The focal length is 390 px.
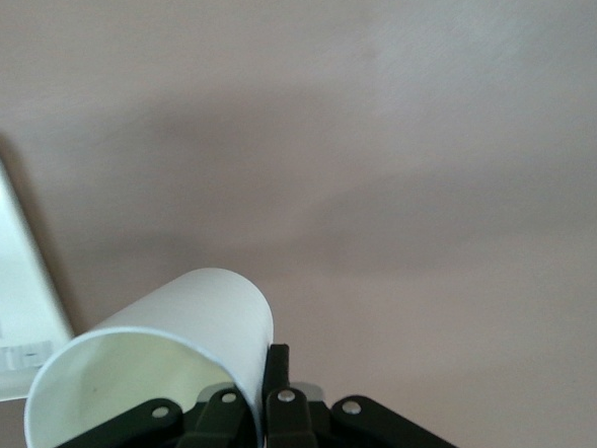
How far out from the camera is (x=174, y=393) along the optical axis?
17.5 centimetres

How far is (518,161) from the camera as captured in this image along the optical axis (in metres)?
0.267

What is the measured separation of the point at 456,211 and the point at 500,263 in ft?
0.178

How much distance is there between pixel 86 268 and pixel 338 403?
0.841 ft

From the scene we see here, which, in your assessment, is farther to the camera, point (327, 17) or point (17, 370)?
point (17, 370)

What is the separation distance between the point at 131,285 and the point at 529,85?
0.315 metres

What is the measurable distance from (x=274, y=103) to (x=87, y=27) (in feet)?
0.419

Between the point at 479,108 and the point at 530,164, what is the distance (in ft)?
0.176

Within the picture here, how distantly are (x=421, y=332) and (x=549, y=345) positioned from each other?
0.103 m

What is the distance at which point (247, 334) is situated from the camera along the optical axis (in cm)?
13.5

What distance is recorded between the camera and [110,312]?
0.311 meters

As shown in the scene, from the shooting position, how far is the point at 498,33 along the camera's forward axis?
0.794 feet

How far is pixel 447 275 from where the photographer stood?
0.967 feet

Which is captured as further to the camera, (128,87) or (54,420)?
(128,87)

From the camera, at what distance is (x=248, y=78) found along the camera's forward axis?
0.253 meters

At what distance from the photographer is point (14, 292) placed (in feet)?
0.997

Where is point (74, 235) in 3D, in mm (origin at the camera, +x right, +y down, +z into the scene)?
(-169, 9, 291)

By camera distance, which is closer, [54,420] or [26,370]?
[54,420]

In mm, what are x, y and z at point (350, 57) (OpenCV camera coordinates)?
(33, -106, 248)

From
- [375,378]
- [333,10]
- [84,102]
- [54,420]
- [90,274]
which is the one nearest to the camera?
[54,420]

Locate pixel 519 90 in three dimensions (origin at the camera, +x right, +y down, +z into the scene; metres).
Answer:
(0.142, -0.086, 0.252)

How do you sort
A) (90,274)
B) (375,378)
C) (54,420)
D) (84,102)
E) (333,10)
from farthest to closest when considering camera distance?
(375,378)
(90,274)
(84,102)
(333,10)
(54,420)

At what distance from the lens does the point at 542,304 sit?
301 millimetres
